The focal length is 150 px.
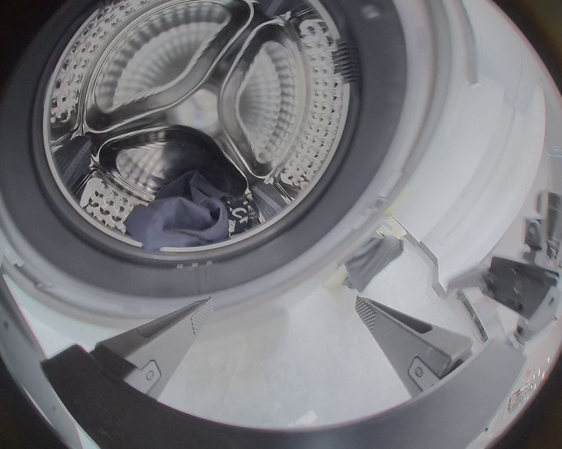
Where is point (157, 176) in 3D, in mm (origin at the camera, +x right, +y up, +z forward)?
(-279, 106, 275)

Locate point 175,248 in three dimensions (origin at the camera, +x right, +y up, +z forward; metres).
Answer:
(-0.135, -0.032, 0.170)

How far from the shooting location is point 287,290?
25.0cm

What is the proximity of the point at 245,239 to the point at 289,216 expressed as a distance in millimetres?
73

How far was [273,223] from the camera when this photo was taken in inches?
8.84

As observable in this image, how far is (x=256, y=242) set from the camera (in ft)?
0.707

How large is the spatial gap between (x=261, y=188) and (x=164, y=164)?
23.9 cm

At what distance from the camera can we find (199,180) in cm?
27.3

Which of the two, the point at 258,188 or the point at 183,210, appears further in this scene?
the point at 258,188

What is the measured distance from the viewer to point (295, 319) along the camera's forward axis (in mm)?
476

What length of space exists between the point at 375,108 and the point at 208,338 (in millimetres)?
555

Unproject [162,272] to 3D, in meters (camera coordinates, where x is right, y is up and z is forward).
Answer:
(-0.139, -0.057, 0.145)

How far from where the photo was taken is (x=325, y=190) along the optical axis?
0.185 meters

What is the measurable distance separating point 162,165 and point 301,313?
608mm

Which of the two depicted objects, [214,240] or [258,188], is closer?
[214,240]

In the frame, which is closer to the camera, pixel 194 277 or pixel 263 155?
pixel 194 277

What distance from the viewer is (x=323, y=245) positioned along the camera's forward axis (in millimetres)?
180

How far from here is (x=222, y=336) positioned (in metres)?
0.350

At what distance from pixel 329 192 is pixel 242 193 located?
10.81 inches

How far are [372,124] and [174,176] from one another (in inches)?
14.45

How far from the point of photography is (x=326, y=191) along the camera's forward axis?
18.2 cm

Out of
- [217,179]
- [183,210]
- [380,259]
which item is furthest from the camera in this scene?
[380,259]

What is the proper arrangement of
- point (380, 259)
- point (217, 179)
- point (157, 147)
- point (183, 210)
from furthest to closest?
point (380, 259) → point (217, 179) → point (157, 147) → point (183, 210)
